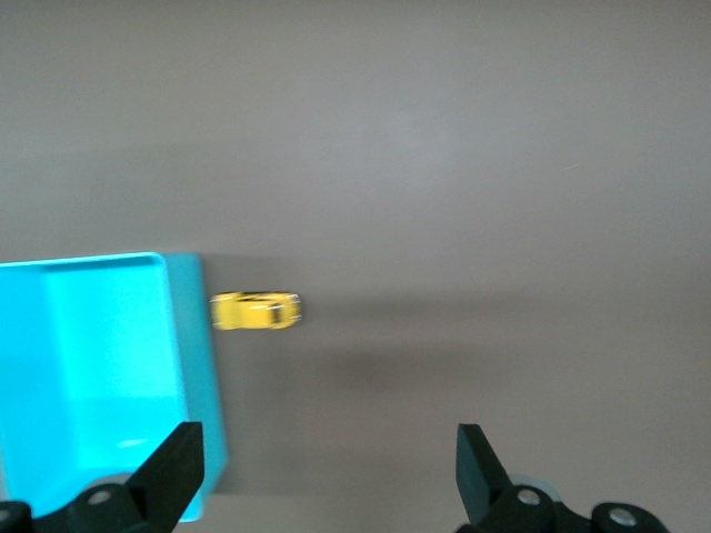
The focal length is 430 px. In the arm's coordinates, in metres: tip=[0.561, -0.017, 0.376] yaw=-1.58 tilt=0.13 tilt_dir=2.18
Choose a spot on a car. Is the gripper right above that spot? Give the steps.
Car: at (236, 310)
Spot straight below the gripper: (383, 271)
Error right in the picture ≈ -0.181 m
Error up in the picture ≈ -0.043 m
Picture right, in the arm's axes = (cos(yaw), sin(yaw)) = (cos(-1.58), sin(-1.58)) = (-0.009, -1.000)
Picture up, in the arm's axes = (-sin(yaw), cos(yaw)) = (1.000, -0.009)
Move = error right × picture right + error up × picture up = -0.181 × (-0.009, -1.000) + (-0.043) × (1.000, -0.009) = (-0.041, 0.181) m
Target = tip + move = (0.561, -0.017) + (-0.041, 0.181) = (0.520, 0.164) m
Distance to move = √((-0.041)² + 0.181²) = 0.186 m
Lined up (within 0.02 m)? 0.186 ≥ 0.02, so no
